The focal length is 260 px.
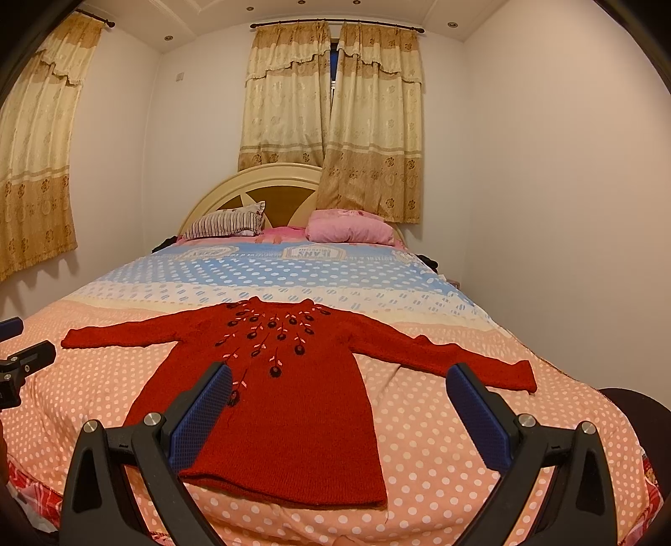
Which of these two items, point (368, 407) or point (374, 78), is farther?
point (374, 78)

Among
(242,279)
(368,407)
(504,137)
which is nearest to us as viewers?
(368,407)

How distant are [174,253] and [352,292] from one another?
113.0 cm

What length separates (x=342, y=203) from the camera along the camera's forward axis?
76.73 inches

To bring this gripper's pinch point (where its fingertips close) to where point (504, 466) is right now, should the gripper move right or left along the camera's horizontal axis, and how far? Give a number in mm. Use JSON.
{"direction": "right", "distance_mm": 51}

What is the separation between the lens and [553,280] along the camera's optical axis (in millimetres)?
1113

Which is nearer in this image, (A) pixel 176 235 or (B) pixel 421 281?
(B) pixel 421 281

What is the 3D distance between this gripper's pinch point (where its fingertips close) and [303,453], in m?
0.21

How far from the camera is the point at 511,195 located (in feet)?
4.71

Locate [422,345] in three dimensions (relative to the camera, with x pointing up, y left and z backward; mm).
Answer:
(-111, -170, -490)

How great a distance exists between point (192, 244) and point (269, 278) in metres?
0.96

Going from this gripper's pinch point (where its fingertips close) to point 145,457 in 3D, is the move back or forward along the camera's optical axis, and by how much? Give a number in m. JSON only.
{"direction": "back", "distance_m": 0.084}

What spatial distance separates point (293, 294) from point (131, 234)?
218.1 centimetres

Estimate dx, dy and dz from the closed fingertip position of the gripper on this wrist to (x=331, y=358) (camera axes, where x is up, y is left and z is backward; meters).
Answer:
(-0.085, 0.013, -0.318)

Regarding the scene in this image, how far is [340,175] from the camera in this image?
1871 millimetres

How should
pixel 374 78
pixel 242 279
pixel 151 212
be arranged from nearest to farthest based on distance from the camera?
pixel 242 279
pixel 374 78
pixel 151 212

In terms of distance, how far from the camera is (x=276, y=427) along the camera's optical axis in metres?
0.29

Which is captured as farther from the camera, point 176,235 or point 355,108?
point 176,235

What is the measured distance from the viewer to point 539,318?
123.5 cm

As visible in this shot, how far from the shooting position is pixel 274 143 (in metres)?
1.82

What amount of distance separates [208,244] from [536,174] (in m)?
2.16

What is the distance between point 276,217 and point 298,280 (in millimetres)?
1299

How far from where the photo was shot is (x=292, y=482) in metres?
0.22

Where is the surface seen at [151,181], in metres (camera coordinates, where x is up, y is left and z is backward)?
(1.052, 1.812, -1.864)

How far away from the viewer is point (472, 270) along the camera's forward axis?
2049 millimetres

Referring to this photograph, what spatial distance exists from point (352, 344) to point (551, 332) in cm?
138.5

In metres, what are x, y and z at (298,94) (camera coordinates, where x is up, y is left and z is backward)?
(1.614, 0.328, -1.669)
